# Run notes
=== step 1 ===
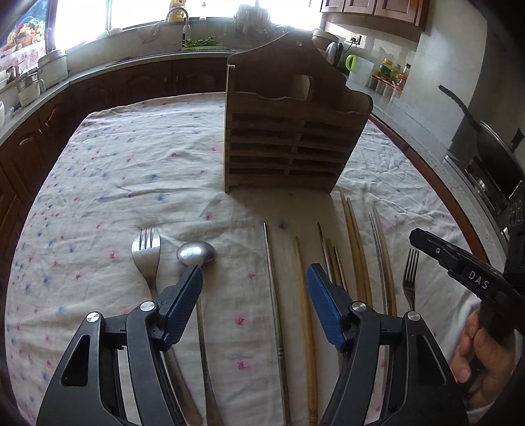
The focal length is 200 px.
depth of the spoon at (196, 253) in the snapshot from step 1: 172 millimeters
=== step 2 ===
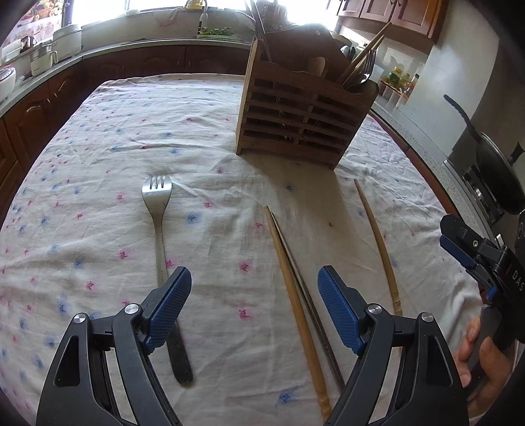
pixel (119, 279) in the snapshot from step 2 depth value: 121 millimeters
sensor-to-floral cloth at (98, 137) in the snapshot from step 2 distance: 206 millimeters
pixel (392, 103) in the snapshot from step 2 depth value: 744 millimeters
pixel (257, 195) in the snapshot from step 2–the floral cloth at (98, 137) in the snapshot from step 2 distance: 236 millimeters
